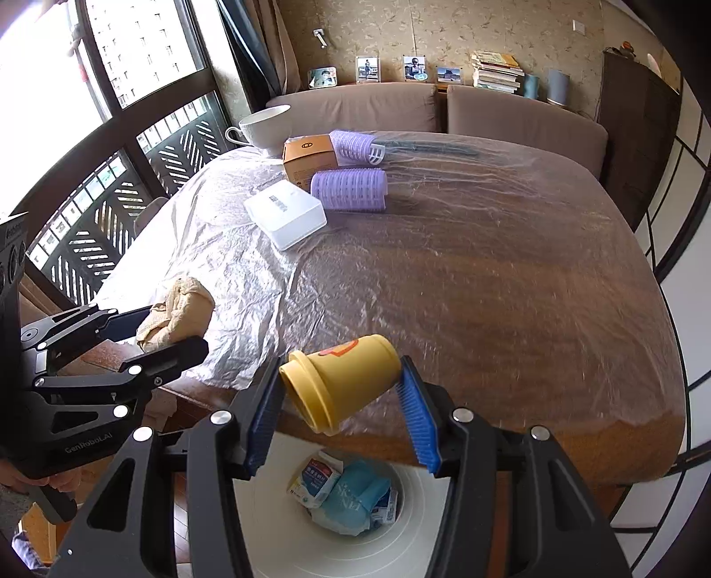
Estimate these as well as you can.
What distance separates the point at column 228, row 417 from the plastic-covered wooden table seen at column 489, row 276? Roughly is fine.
That's roughly 8 in.
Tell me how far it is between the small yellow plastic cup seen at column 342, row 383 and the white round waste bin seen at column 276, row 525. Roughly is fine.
Best guess: 14 in.
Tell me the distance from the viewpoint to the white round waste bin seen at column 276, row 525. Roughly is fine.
11 in from the camera.
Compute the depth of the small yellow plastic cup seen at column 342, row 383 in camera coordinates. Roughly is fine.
4 in, roughly.
